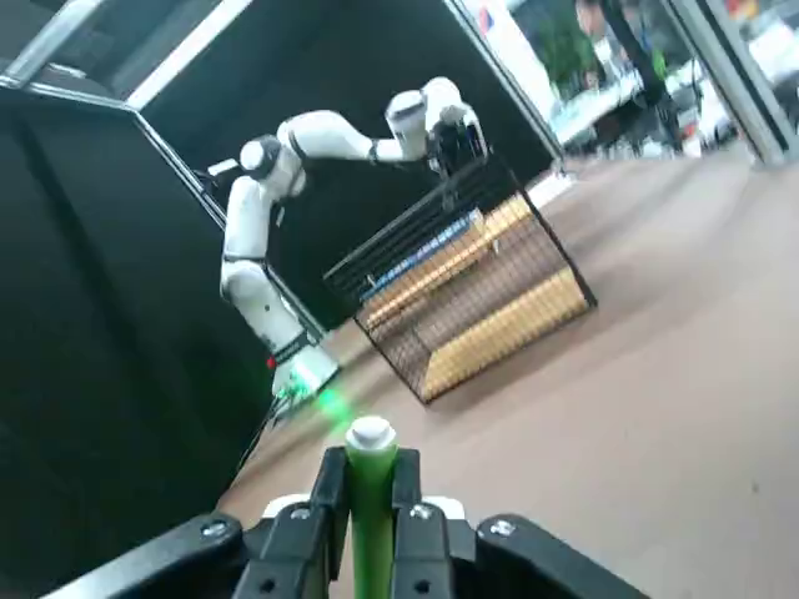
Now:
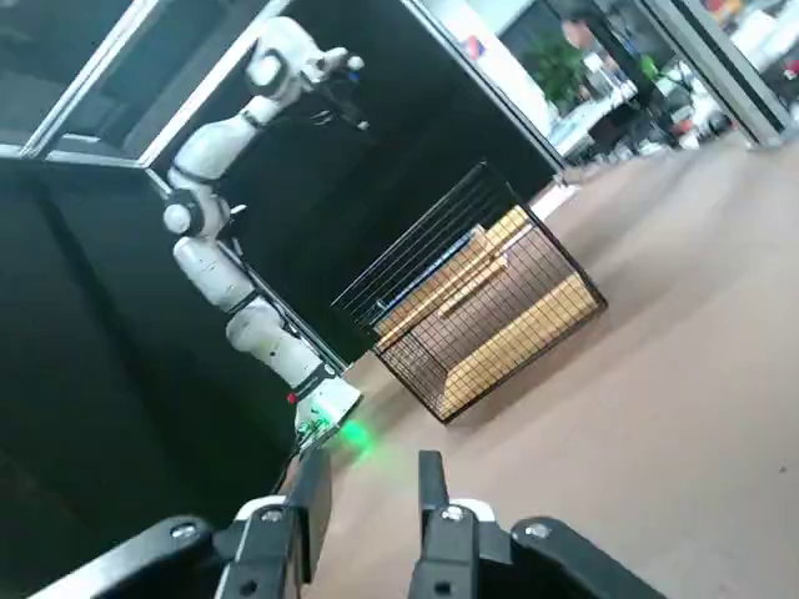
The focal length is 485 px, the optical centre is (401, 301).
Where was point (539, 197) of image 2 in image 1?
[535, 184]
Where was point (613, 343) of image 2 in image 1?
[601, 344]
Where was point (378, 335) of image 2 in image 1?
[366, 310]
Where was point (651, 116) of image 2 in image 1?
[656, 115]
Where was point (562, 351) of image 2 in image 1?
[548, 345]
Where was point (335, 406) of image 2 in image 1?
[314, 374]
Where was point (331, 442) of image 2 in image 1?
[307, 409]
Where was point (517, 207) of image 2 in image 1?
[518, 196]
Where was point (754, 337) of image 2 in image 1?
[741, 355]
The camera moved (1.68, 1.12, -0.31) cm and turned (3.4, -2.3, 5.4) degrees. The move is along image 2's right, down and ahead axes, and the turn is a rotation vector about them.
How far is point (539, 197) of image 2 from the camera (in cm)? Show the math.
Match in image 1: (535, 184)
Lens distortion: small
With the camera's turn undone = (535, 184) rotated by (-3.4, 2.3, -5.4) degrees = (544, 200)
Disparity in x = 544 - 539 = 5 px, too small to triangulate
Depth: about 173.6 cm
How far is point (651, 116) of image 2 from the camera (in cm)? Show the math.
Match in image 1: (656, 115)
Lens distortion: small
With the camera's turn undone = (656, 115) rotated by (-3.4, 2.3, -5.4) degrees = (658, 120)
Disparity in x = 658 - 651 = 7 px, too small to triangulate
Depth: about 114.8 cm
